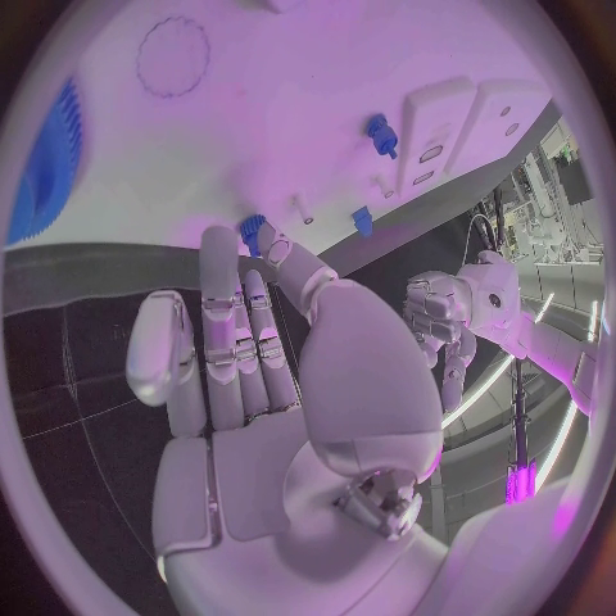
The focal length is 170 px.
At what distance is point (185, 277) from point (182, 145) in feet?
0.424

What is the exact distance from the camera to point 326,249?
279 mm

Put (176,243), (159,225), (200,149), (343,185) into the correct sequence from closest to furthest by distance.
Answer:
(200,149) → (159,225) → (176,243) → (343,185)

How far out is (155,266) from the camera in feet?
0.362

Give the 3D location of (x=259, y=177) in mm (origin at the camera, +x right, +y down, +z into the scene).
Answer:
(-25, -61, 90)

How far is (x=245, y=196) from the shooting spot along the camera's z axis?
9.9 centimetres

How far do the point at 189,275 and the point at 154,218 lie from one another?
0.089m

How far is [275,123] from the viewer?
2.43 inches

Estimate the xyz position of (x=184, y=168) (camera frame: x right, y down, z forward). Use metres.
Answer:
(-0.054, -0.052, 0.059)

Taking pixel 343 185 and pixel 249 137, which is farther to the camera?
pixel 343 185

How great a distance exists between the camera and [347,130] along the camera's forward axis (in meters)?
0.077

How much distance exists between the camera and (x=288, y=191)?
112 mm

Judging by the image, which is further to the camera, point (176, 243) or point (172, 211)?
point (176, 243)

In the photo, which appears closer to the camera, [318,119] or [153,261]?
[318,119]

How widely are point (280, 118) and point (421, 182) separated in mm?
171

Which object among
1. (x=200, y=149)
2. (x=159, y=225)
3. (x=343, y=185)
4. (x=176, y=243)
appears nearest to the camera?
(x=200, y=149)

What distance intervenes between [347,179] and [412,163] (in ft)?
0.196

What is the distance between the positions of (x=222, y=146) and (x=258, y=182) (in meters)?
0.033

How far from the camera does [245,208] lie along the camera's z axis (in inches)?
4.29

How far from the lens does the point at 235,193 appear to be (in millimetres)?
91

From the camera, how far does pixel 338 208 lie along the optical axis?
0.163 meters

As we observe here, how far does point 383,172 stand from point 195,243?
163mm

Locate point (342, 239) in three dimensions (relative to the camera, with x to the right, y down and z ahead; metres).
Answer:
(0.063, -0.086, 0.259)
